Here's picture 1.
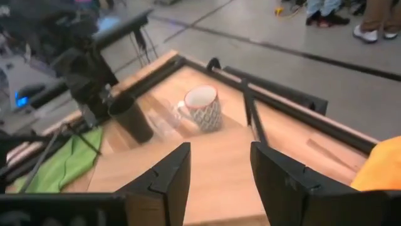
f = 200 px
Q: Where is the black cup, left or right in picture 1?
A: Left.
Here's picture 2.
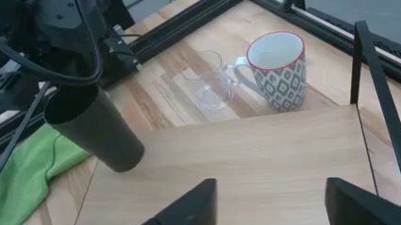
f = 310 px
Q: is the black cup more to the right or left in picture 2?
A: Left.
